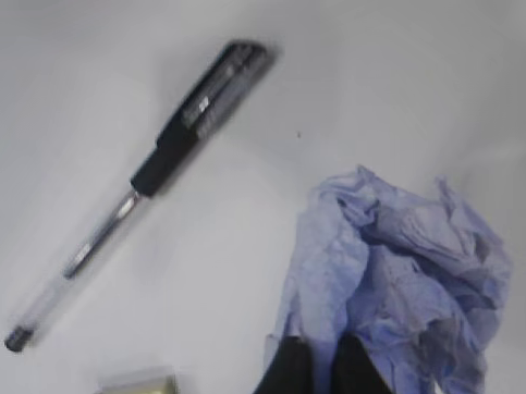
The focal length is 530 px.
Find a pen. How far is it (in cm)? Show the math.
Pixel: (244, 60)
Edge pixels: (11, 351), (257, 43)
Size in the image = sqrt((257 - 11)^2 + (351 - 43)^2) = 394 px
True size: about 15.3 cm
Depth = focal length * true size / size in the image = 530 * 15.3 / 394 = 20.6 cm
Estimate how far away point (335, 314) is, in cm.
11.1
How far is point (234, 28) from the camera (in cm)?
19.6
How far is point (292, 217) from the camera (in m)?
0.206
